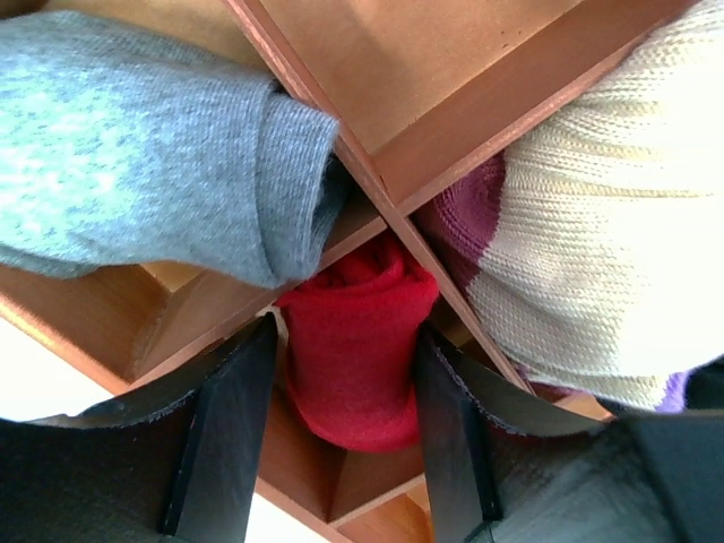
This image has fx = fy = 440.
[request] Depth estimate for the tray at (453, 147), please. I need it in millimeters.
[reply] About 115 millimeters from the camera.
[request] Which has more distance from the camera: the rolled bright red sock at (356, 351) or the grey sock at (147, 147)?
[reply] The rolled bright red sock is further away.
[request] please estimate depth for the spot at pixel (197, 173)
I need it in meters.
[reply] It's roughly 0.095 meters from the lens.
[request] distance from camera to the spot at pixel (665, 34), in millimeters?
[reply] The camera is 93 millimeters from the spot at pixel (665, 34).
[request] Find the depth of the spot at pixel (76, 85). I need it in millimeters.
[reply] 92 millimeters or so.
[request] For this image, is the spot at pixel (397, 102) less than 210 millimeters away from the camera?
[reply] yes
